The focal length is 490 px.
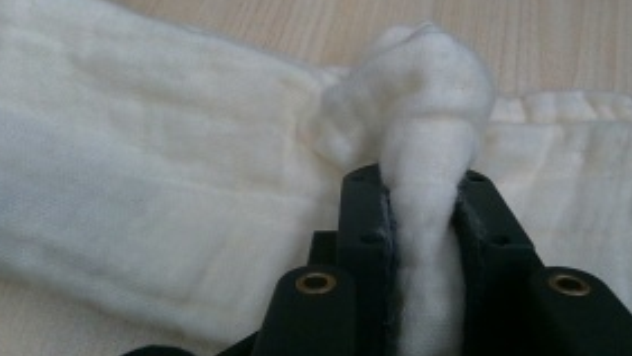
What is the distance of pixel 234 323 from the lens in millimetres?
88

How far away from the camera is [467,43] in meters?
0.138

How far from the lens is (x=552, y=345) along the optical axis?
58 mm

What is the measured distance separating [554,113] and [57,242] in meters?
0.109

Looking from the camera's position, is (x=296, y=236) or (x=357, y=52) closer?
(x=296, y=236)

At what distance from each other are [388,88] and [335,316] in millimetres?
62

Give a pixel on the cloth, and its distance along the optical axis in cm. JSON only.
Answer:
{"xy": [119, 189], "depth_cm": 9.8}

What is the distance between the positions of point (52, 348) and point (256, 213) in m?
0.050

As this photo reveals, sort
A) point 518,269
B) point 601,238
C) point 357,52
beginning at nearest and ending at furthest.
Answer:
point 518,269
point 601,238
point 357,52

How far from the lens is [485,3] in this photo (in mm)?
144

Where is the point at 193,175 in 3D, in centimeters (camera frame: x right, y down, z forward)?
(-2.4, 0.0, 10.0)

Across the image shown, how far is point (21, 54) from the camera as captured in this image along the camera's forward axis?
10.8 cm

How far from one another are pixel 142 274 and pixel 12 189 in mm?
30

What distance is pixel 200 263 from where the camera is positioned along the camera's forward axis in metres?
0.092

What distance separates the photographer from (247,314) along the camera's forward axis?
3.50 inches

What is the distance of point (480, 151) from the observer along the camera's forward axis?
0.105 metres

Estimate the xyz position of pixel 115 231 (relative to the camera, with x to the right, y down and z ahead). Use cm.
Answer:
(-3.7, 1.0, 9.4)

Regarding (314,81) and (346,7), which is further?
(346,7)
